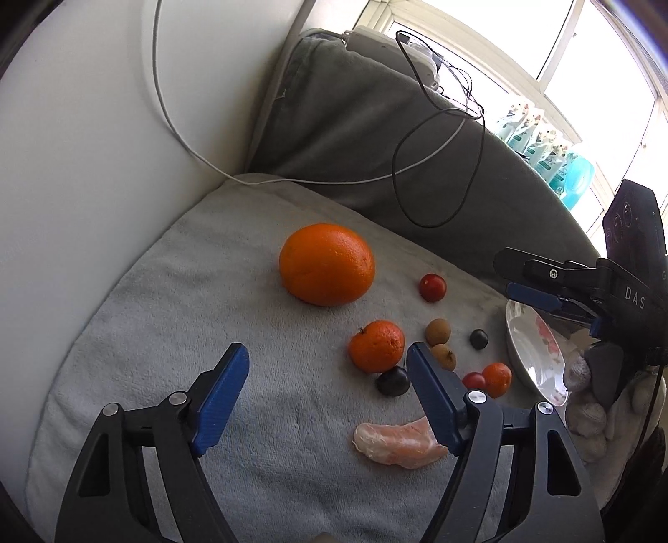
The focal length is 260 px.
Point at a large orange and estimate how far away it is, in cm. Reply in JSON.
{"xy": [325, 262], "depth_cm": 17.6}
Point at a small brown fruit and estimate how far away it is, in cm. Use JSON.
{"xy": [437, 332], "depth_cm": 22.3}
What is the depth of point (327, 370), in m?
0.169
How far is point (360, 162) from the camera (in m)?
0.304
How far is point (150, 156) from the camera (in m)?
0.130
